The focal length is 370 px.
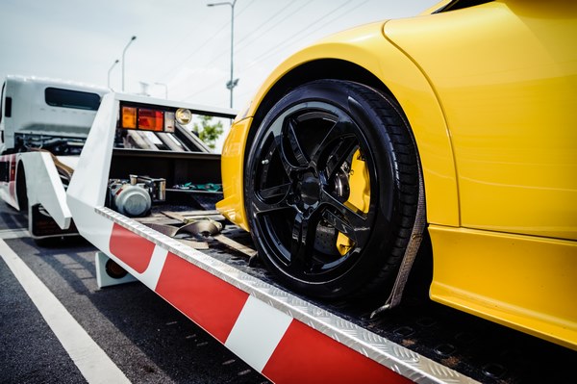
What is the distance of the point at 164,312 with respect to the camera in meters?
2.53

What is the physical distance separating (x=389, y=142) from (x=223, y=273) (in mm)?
748

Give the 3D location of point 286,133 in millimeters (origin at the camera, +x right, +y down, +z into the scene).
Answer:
(-9, -221, 1398)

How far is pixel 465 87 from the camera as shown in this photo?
909 millimetres

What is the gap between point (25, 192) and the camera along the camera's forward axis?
4.89 meters

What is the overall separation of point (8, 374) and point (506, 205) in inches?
85.5

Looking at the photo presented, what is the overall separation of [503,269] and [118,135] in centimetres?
543

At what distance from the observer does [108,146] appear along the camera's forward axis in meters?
2.39

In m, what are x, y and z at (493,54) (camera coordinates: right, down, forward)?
(0.48, -0.32, 0.87)

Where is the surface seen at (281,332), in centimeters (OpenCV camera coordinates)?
(-2, 43, 112)

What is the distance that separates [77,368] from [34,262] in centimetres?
232

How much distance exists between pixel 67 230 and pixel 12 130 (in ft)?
9.71

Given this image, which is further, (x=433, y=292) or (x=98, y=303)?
(x=98, y=303)

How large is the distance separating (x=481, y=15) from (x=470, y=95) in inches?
8.5

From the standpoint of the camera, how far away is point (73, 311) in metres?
2.50

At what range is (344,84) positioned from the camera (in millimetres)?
1195

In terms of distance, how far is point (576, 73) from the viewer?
0.75 m

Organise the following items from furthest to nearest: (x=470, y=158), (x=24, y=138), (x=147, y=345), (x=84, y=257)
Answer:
(x=24, y=138)
(x=84, y=257)
(x=147, y=345)
(x=470, y=158)

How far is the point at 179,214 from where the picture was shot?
2.62 metres

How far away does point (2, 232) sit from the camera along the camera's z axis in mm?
4871

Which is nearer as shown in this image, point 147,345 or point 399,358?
point 399,358

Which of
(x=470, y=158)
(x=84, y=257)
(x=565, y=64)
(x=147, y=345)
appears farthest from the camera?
(x=84, y=257)

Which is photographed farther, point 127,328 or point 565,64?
point 127,328
